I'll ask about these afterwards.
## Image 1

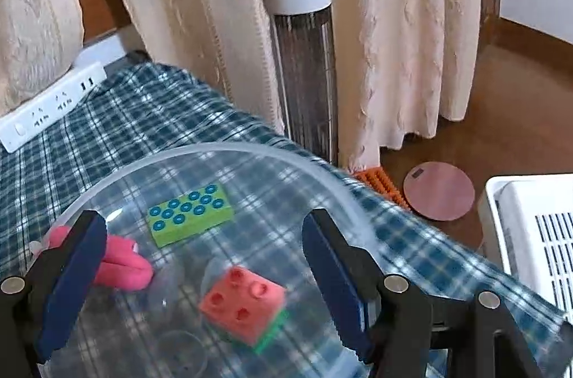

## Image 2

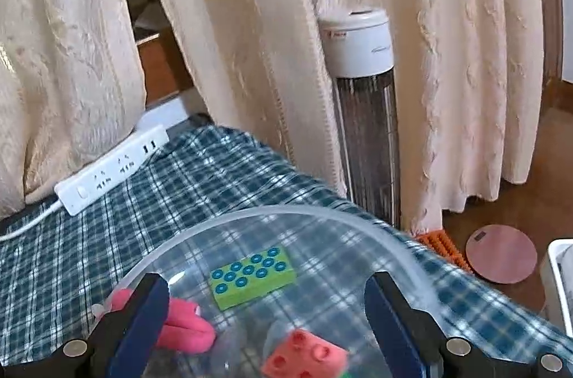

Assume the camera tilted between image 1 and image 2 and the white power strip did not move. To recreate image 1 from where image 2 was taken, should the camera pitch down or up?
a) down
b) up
a)
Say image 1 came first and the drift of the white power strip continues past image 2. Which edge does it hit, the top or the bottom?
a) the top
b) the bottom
b)
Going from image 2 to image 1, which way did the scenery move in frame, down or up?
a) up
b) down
a)
